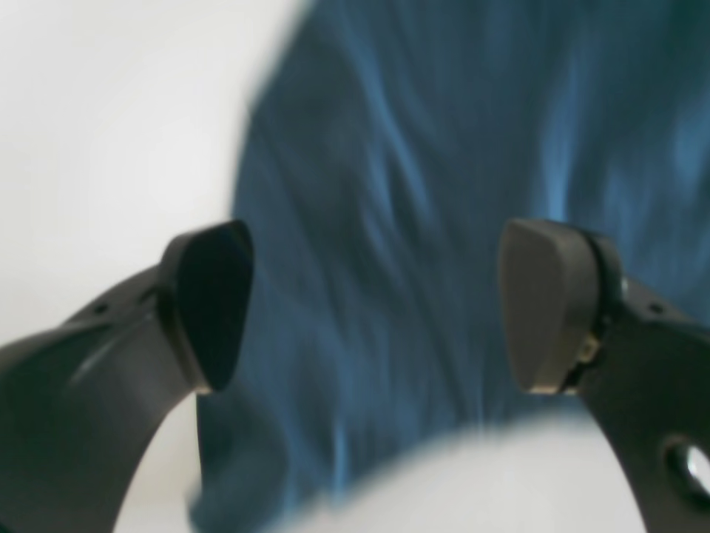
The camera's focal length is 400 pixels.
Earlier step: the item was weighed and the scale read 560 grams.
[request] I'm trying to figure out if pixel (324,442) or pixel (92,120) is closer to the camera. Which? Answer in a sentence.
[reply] Of pixel (324,442) and pixel (92,120), the lower depth value goes to pixel (324,442).
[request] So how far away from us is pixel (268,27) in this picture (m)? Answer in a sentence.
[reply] Pixel (268,27) lies at roughly 0.244 m from the camera.
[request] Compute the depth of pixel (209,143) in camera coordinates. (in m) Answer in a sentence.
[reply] The distance from the camera to pixel (209,143) is 0.238 m.
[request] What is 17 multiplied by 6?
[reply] 17 multiplied by 6 is 102.
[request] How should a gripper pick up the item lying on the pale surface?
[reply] Pinch a fold and lift gently.
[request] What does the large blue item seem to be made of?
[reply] It seems to be made of soft fabric.
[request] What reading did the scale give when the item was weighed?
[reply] The scale read 560 grams.
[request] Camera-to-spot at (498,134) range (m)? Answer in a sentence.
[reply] Relative to the camera, the spot at (498,134) sits at a depth of 0.220 m.
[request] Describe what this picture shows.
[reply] A crumpled dark blue cloth lies on a pale surface, with two dark gripper fingers reaching in from the left and right edges.
